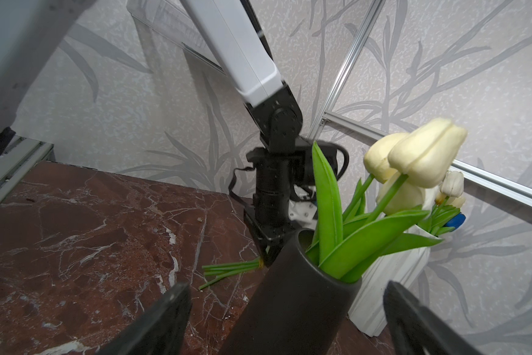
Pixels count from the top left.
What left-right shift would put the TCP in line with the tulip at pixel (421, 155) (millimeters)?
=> right 98 millimeters
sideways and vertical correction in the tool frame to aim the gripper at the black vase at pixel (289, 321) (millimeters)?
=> right 5 millimeters, down 89 millimeters
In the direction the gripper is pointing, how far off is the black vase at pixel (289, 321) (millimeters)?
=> 38 millimeters
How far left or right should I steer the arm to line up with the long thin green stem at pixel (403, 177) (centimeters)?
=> right 9.0 centimeters
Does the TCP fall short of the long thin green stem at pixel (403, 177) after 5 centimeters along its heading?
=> yes
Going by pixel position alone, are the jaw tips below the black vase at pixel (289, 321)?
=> no
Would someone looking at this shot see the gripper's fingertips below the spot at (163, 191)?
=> yes
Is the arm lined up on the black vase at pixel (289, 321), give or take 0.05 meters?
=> no
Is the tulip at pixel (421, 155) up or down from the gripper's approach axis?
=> up
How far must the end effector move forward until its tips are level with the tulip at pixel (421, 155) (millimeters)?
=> 72 millimeters
